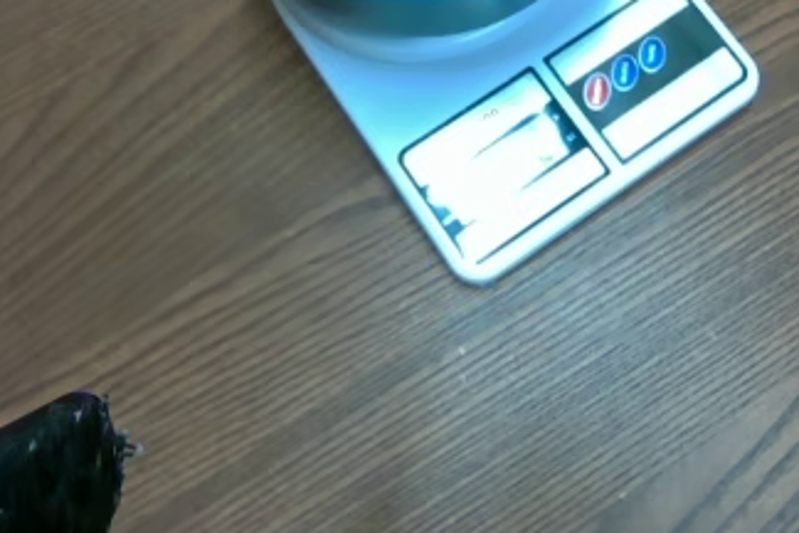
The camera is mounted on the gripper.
L/R offset to the white scale near column 519, row 117 from the tips? Tell me briefly.
Answer: Close to 5 mm right.
How far forward is the white scale near column 519, row 117, measured from the fingertips along where the gripper points? Tell me briefly.
Answer: Close to 231 mm.
